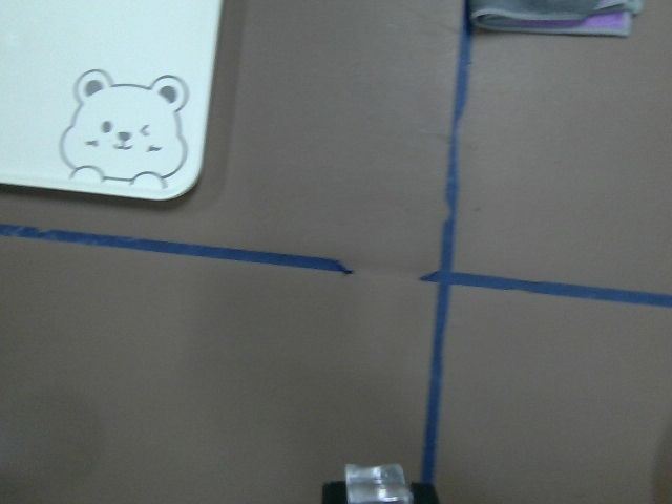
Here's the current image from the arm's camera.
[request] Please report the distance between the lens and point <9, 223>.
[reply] 0.42 m
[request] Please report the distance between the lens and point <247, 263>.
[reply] 0.40 m
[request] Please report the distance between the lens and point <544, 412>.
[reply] 0.37 m
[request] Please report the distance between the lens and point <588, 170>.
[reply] 0.38 m
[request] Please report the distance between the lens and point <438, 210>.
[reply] 0.39 m
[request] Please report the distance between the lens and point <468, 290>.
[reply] 0.38 m
